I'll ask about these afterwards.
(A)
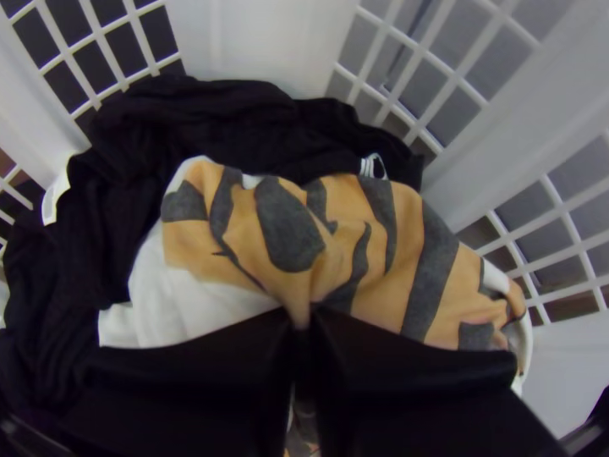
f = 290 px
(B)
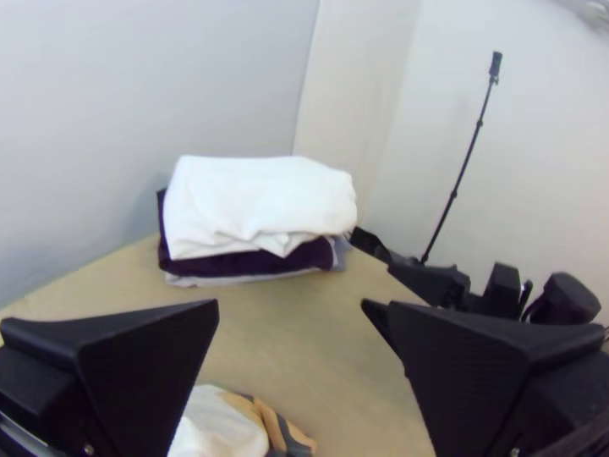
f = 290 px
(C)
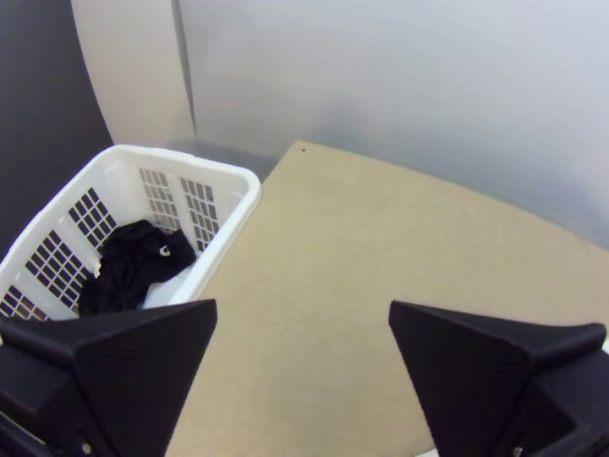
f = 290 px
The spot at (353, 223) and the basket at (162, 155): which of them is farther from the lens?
basket at (162, 155)
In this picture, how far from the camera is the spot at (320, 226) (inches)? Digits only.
15.2
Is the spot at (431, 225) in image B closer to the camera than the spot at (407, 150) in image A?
no
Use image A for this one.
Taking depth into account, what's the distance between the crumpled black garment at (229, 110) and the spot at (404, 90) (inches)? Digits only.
3.7
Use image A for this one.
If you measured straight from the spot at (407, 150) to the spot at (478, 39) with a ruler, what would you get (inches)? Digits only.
3.0
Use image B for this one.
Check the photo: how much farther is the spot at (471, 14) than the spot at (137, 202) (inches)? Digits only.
19.6
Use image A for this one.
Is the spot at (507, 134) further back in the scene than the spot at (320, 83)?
no
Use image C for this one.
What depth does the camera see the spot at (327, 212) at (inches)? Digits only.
15.8
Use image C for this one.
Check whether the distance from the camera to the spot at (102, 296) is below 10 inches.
no
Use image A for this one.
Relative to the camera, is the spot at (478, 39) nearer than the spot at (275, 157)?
yes
